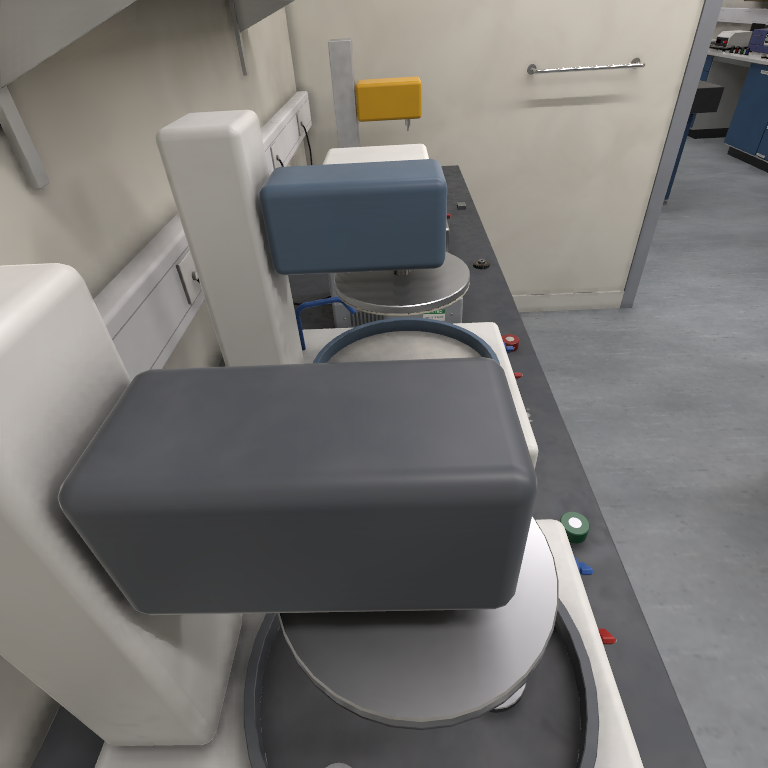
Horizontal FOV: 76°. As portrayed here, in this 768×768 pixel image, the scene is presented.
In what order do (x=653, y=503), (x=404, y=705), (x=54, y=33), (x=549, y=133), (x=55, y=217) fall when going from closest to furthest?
(x=404, y=705) < (x=54, y=33) < (x=55, y=217) < (x=653, y=503) < (x=549, y=133)

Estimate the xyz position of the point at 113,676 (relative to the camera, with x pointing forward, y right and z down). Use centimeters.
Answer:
(33.8, -18.7, 20.2)

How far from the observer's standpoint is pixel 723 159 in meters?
5.01

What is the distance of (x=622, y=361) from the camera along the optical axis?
242.6 centimetres

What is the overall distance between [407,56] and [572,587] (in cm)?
225.0

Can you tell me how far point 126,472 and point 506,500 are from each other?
182 millimetres

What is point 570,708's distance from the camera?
17.46 inches

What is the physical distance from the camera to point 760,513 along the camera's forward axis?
1702 mm

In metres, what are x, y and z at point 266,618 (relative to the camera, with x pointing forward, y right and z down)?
(0.498, -0.120, 0.239)

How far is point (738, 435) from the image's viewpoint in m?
2.00

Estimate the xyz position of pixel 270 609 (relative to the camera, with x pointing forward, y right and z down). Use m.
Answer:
(0.288, -0.067, 0.133)

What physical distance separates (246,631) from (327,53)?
90.36 inches

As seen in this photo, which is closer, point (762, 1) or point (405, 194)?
point (405, 194)

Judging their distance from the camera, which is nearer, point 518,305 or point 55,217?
point 55,217

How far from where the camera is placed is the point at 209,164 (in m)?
0.57

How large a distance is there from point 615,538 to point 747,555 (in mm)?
400

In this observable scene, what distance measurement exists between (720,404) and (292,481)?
2.45 meters

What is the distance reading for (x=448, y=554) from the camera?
251 millimetres

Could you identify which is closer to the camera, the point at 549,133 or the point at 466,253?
the point at 466,253

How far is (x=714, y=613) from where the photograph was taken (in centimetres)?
144.3

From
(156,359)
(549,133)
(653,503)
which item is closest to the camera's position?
(156,359)

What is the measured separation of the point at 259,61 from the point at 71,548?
1757 millimetres

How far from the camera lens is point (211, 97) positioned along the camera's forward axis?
1.15 metres
